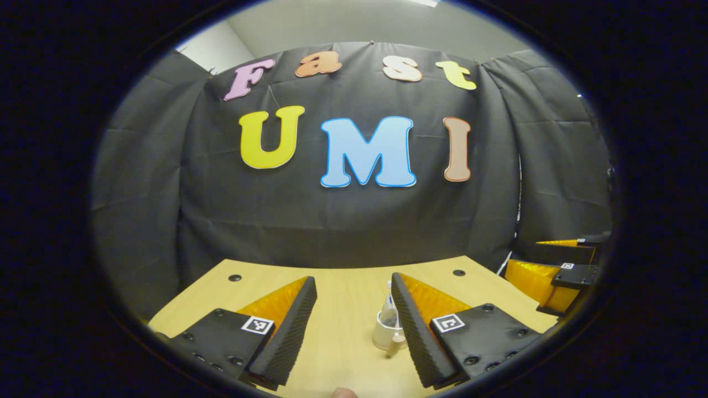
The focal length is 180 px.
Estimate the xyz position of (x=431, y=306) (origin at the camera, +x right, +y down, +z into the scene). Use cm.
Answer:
(4.7, 7.0, 8.2)

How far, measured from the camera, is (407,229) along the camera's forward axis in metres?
0.678

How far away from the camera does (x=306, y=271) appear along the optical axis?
2.204 feet

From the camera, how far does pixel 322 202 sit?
0.634 metres

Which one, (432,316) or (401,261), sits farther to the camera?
(401,261)

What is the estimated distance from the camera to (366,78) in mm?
547

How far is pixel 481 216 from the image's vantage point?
60.2 cm

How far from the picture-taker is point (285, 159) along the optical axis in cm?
58.6

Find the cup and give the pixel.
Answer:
(385, 331)

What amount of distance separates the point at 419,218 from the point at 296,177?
51.0 cm

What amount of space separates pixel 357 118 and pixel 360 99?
97mm

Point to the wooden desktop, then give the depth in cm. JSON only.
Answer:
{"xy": [343, 331], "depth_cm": 36.1}

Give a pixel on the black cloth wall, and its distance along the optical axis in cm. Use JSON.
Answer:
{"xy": [343, 220], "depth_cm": 64.9}

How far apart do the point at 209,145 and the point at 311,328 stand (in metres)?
0.865

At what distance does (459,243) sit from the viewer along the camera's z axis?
680mm

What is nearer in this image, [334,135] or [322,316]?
[322,316]

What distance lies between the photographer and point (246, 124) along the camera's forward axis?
21.53 inches

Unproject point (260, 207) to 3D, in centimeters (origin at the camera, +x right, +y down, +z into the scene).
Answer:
(-36.1, 1.3, 61.5)

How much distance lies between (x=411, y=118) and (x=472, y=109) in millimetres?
305

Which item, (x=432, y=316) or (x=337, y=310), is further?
(x=337, y=310)
